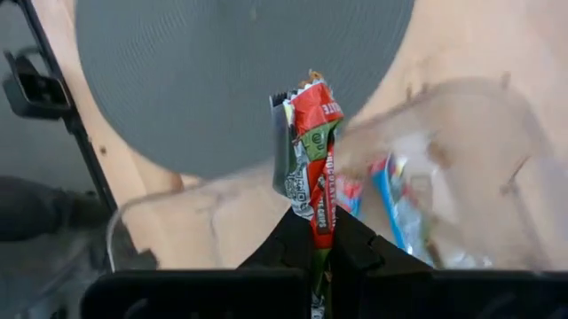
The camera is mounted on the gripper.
- Am I right that the point at (170, 187) is closer to the camera than the red bar at (311, 151), or not?
1. No
2. Yes
- 1
- Could you estimate how far the point at (118, 16) is from the camera?
1. 13.2 inches
2. 6.9 inches
- 1
- how far the point at (256, 19) from the point at (170, 187)
1. 7.6 inches
2. 13.1 inches
- 1
- Which of the two, the point at (79, 53) or the point at (535, 82), is further from the camera?
1. the point at (535, 82)
2. the point at (79, 53)
- 2
- How far off is the point at (323, 147) from whoever took this picture?
1. 3.1 inches
2. 1.7 inches
- 1
